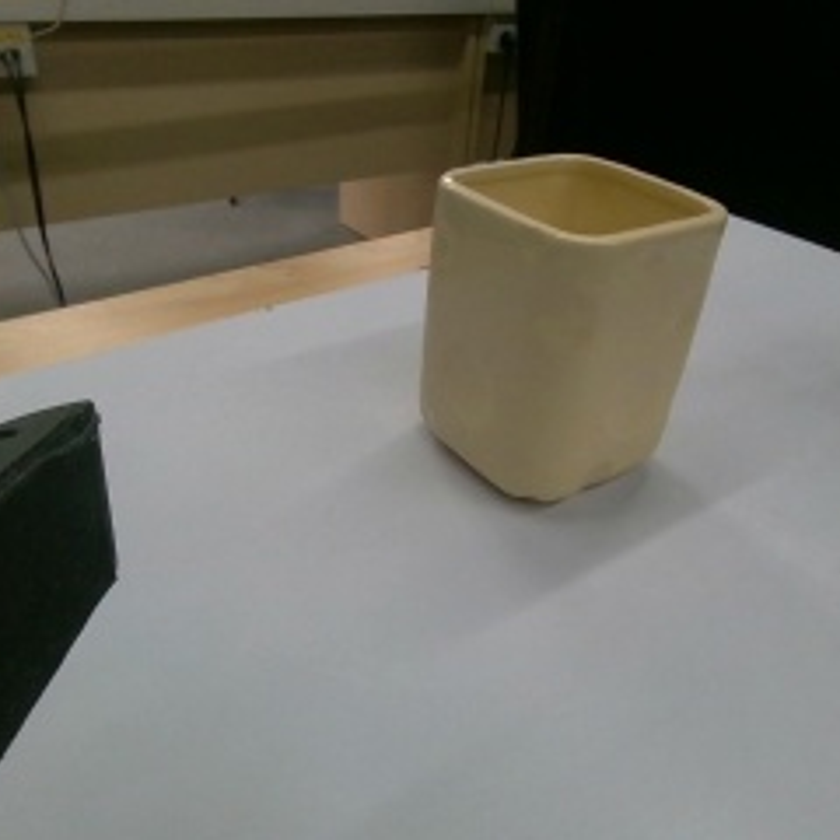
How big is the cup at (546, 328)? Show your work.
Physical size ≈ 14.0 cm
Edge pixels: (499, 491), (596, 158)
Size in the image = √((596 - 499)² + (491 - 158)²) = 347 px
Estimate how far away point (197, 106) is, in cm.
149.9
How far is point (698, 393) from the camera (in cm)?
37.7
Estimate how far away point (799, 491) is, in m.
0.315
